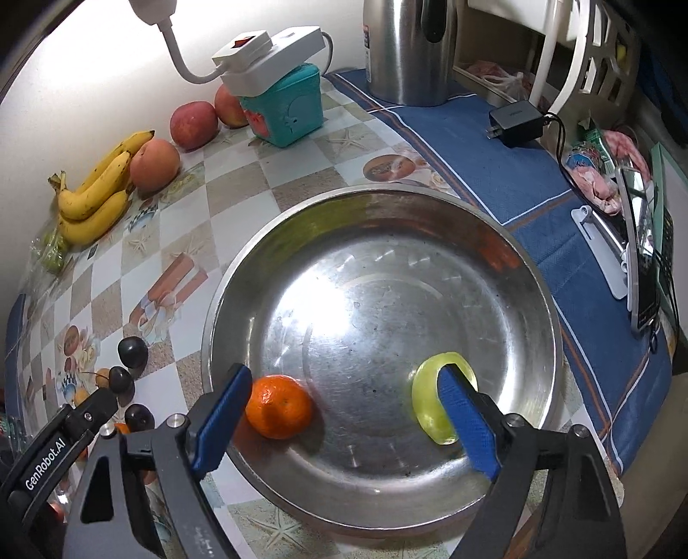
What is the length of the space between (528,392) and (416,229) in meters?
0.144

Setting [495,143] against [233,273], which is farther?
[495,143]

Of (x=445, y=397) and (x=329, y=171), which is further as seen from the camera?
(x=329, y=171)

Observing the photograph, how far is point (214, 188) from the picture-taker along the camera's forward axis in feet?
0.805

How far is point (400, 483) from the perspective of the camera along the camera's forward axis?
13.5cm

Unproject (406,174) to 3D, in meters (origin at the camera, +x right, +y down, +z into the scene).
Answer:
(0.060, -0.115, 0.227)

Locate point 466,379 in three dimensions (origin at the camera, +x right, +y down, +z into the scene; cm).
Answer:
(5.0, 3.4, 9.4)

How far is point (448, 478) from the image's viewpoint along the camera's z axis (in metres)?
0.129

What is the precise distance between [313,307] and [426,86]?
1.062ft

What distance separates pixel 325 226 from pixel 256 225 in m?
0.069

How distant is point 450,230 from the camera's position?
0.598 ft

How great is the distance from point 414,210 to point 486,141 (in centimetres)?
18.7

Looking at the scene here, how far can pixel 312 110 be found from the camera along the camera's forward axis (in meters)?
0.242

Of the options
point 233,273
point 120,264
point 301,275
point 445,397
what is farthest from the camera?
point 120,264

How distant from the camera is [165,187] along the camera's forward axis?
26.5 centimetres

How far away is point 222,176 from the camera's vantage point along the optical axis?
253 mm

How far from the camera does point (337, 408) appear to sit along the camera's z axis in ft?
0.526
